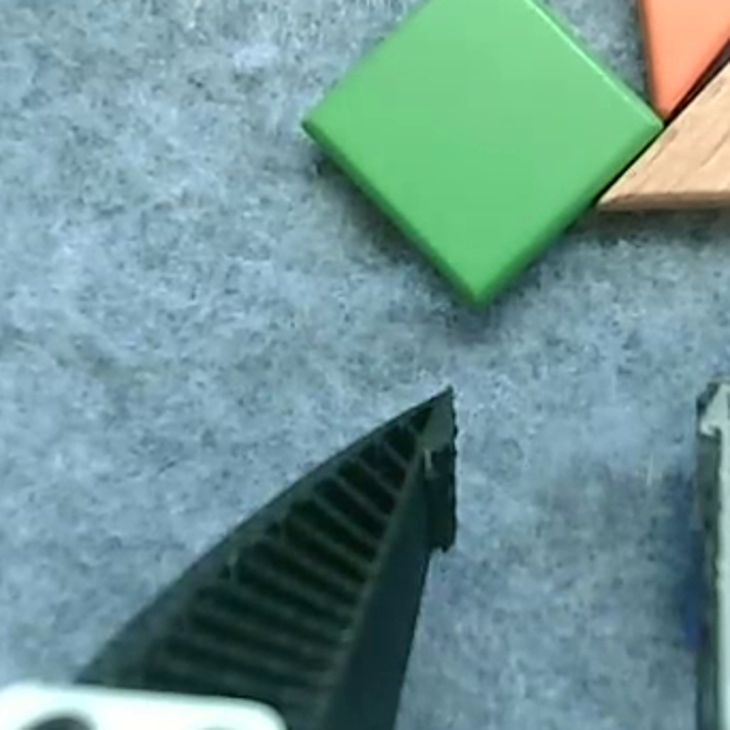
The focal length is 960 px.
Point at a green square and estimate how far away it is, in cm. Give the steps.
Pixel: (479, 124)
Edges: (391, 217), (573, 34)
Span in pixels = √((573 − 391)² + (217 − 34)²) = 258 px
Physical span ≈ 3.5 cm
Distance from the camera = focal length × physical span / span in pixels = 960 × 3.5 / 258 = 13.0 cm
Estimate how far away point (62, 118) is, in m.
0.140
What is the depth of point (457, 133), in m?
0.128
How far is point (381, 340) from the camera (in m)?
0.135
